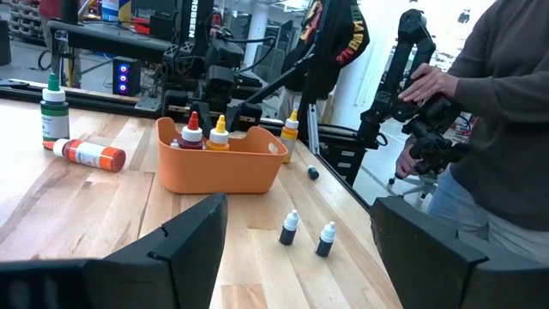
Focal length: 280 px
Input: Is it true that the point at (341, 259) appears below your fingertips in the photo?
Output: Yes.
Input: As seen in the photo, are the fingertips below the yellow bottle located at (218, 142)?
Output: Yes.
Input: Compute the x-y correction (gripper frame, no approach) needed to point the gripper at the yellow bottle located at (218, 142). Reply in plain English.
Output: Go 0.105 meters to the left and 0.076 meters down.
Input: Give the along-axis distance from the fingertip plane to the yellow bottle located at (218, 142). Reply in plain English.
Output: Approx. 0.330 meters.
